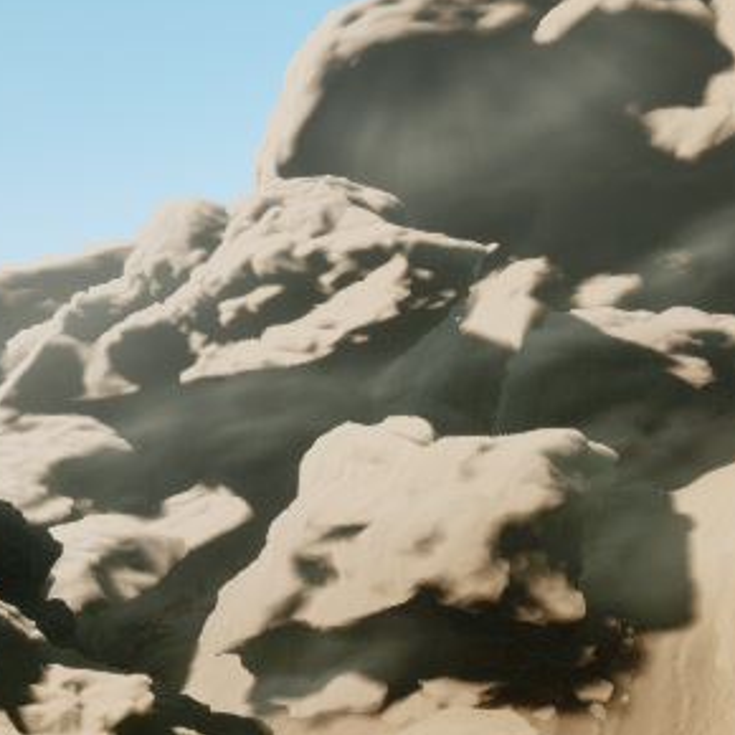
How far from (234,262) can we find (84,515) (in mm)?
19613

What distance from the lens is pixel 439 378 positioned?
259ft

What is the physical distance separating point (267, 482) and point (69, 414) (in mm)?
16107

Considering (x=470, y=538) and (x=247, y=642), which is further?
(x=247, y=642)

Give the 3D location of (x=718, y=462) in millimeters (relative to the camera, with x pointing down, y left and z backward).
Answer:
(5001, -18335, -39729)

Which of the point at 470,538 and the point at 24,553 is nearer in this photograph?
the point at 470,538

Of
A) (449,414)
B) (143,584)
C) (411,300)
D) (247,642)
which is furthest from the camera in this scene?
(449,414)

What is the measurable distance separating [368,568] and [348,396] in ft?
95.6

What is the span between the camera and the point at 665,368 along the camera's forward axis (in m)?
46.8

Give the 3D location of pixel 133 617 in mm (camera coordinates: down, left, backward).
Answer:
(13178, 11865, -43874)

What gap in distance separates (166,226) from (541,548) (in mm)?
52460

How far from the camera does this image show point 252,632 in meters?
31.2

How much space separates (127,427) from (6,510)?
1217 inches

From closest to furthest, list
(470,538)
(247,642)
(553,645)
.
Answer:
(553,645) → (470,538) → (247,642)

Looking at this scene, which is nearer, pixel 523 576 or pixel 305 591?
pixel 523 576

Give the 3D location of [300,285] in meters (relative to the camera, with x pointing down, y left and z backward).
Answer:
(-5.34, 4.10, -56.40)

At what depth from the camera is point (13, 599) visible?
29.6 meters

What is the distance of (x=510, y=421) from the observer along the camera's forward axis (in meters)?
55.9

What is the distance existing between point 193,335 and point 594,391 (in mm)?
29295

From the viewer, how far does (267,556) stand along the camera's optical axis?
34787mm

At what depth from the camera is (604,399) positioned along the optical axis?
160ft

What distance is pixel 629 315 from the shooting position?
5612cm

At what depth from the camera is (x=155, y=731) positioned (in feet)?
56.2
